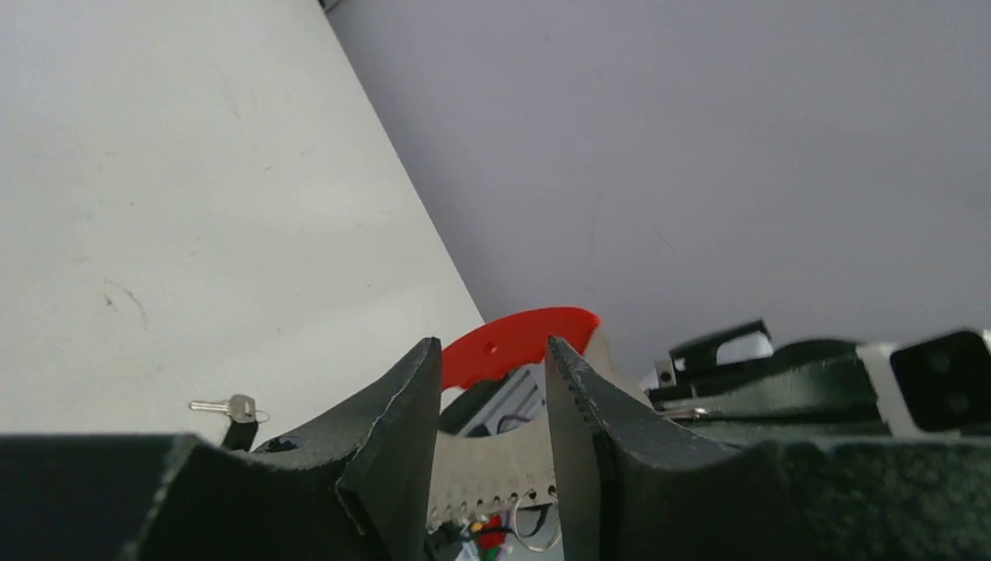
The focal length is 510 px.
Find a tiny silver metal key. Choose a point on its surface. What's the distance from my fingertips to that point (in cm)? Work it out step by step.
Where the fingertips would meet: at (496, 348), depth ≈ 14.9 cm
Tiny silver metal key: at (235, 408), depth ≈ 41.5 cm
Forward = object depth - fingertip depth = 41.5 - 14.9 = 26.6 cm
Right of the fingertips ≈ -21.8 cm
Down from the fingertips ≈ 8.3 cm
Straight-line distance = sqrt(forward^2 + right^2 + down^2) = sqrt(26.6^2 + (-21.8)^2 + 8.3^2) = 35.4 cm
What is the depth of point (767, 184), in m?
0.682
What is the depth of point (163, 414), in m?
0.368
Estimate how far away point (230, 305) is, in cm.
45.1
